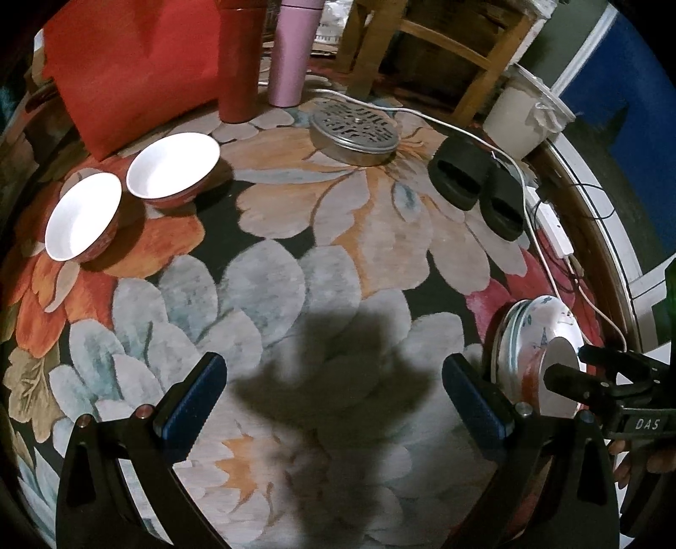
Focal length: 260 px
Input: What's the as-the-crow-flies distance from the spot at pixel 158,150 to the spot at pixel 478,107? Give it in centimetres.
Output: 64.3 cm
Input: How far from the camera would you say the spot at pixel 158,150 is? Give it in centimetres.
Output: 22.6 cm
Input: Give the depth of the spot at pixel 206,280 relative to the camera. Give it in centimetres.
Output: 22.7 cm
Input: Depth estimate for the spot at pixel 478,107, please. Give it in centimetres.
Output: 44.7 cm
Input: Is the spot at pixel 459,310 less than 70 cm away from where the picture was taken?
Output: Yes
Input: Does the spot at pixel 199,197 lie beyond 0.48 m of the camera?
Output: No
